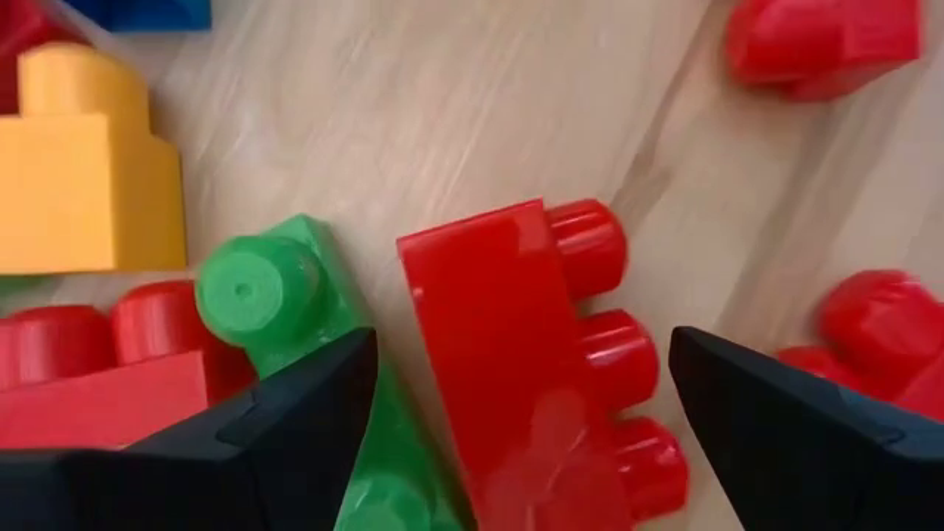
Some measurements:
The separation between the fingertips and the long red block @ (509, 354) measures 0.3 in.
